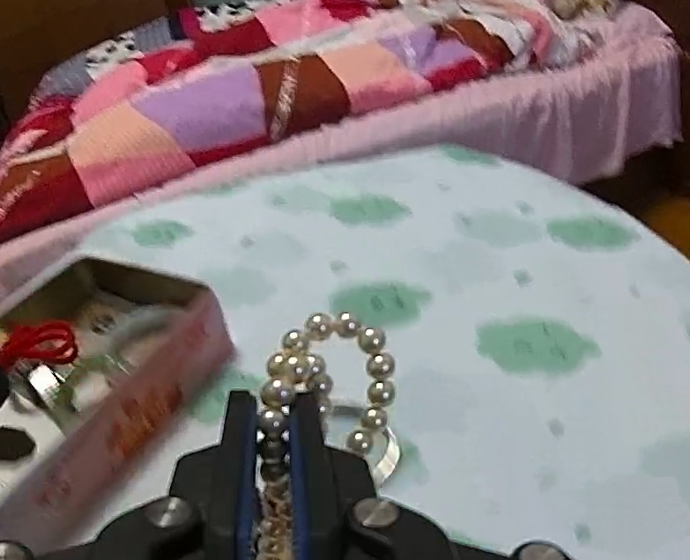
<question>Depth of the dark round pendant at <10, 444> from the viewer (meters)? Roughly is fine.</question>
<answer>Approx. 0.28 m</answer>
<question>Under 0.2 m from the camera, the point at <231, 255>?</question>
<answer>Nope</answer>
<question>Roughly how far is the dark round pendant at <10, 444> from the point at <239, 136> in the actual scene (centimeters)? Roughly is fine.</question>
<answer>Approx. 82 cm</answer>
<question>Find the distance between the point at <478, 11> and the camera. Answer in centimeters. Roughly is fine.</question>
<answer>Approx. 133 cm</answer>
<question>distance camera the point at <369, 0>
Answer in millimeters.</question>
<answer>Approx. 1454 mm</answer>
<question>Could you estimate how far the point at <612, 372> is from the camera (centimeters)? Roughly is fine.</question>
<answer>Approx. 27 cm</answer>
